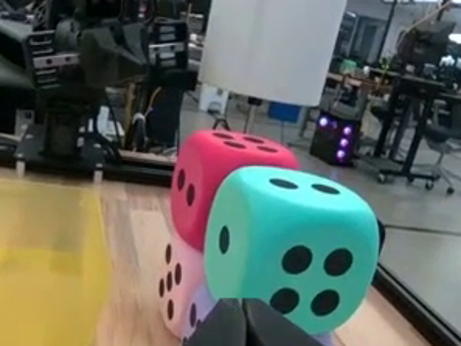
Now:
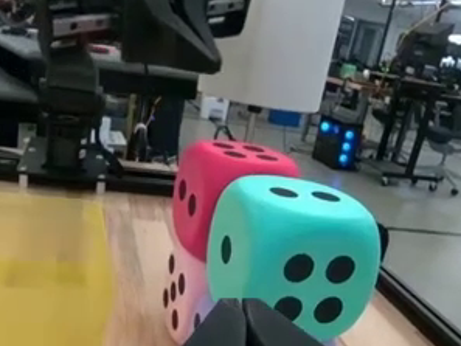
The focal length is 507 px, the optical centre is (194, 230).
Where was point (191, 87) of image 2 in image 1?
[191, 78]
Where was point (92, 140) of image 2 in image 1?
[90, 129]
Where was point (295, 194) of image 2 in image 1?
[295, 186]
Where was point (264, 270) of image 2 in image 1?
[262, 261]
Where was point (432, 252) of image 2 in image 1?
[427, 250]
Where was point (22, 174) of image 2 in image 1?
[19, 161]
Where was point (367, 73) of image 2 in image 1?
[366, 70]
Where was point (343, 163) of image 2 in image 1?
[341, 159]
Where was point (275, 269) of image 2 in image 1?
[273, 260]
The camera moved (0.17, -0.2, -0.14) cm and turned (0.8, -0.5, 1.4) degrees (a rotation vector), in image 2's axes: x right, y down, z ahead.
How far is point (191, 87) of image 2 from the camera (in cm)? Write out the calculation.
In image 1: (191, 78)
Lens distortion: small
With the camera's turn undone = (191, 78) rotated by (-0.8, 0.5, -1.4) degrees = (192, 86)
Disparity in x = 192 - 191 = 1 px, too small to triangulate
Depth by eye: about 119.0 cm
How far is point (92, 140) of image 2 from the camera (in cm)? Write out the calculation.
In image 1: (90, 129)
Lens distortion: small
With the camera's turn undone = (90, 129) rotated by (-0.8, 0.5, -1.4) degrees = (93, 139)
Disparity in x = 93 - 92 = 1 px, too small to triangulate
Depth by eye: about 75.5 cm
